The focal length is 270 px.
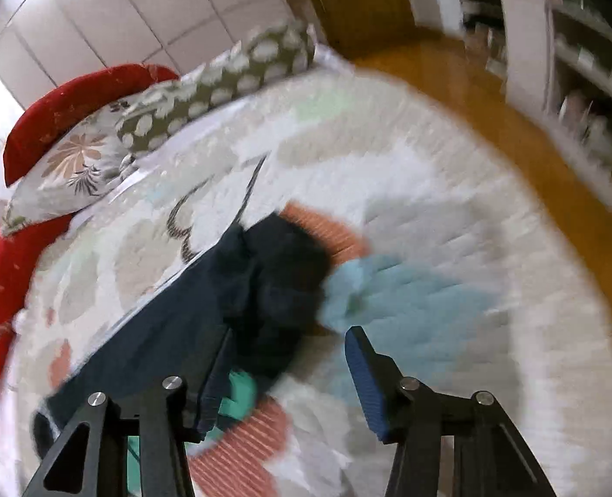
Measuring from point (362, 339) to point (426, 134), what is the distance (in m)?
0.20

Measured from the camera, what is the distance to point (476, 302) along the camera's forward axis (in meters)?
0.12

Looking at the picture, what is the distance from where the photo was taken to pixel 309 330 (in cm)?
14.9

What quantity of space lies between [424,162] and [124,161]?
0.57 meters

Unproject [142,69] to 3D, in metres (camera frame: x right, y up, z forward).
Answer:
(-0.473, 0.550, 0.551)

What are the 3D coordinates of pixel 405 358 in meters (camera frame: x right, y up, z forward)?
(0.052, -0.056, 0.123)

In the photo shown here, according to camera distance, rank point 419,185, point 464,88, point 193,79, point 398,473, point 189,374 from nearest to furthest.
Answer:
1. point 398,473
2. point 189,374
3. point 419,185
4. point 193,79
5. point 464,88

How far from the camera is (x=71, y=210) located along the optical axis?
434 millimetres

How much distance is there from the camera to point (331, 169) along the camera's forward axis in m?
0.21

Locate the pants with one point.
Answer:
[248,292]

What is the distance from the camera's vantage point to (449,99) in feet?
3.66

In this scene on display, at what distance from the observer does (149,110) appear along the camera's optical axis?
379 millimetres

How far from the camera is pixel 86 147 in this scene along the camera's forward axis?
428mm

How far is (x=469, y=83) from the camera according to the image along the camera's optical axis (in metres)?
1.14

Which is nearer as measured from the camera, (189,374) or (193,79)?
(189,374)

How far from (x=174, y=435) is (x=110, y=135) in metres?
0.68

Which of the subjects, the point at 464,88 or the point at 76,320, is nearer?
the point at 76,320

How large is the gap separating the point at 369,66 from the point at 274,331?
203.3cm
